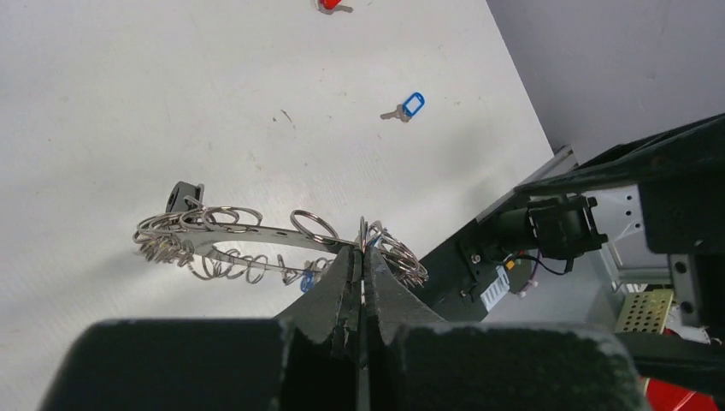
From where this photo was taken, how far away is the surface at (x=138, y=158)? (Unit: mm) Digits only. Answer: 331
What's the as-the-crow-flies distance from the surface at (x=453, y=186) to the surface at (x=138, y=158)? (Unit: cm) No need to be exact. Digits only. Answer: 39
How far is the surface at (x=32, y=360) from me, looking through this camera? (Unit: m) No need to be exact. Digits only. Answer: 0.27
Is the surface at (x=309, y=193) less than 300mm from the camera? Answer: No.
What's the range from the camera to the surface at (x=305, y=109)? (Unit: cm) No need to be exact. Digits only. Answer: 43
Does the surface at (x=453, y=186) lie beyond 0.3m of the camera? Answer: Yes.
